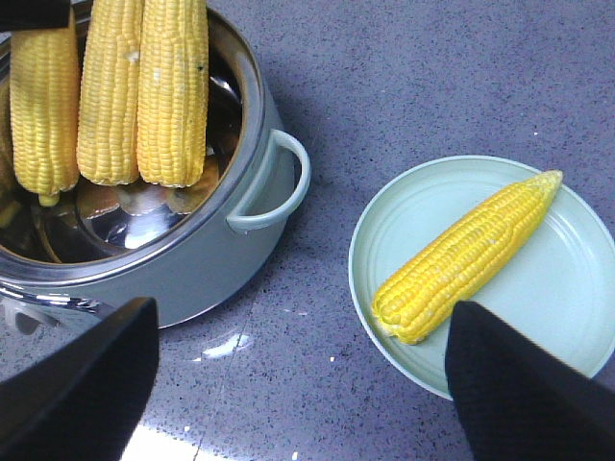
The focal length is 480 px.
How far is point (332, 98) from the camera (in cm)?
48.6
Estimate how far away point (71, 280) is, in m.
0.281
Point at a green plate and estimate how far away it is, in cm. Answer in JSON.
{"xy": [553, 292], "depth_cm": 36.5}
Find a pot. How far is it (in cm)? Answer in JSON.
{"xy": [183, 249], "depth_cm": 29.1}
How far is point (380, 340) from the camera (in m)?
0.348
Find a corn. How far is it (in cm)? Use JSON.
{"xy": [417, 298], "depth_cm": 33.4}
